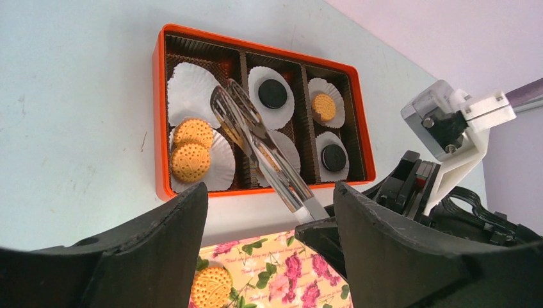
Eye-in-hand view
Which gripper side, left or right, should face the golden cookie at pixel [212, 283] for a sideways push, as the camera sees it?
left
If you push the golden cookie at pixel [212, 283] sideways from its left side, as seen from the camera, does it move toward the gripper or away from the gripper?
toward the gripper
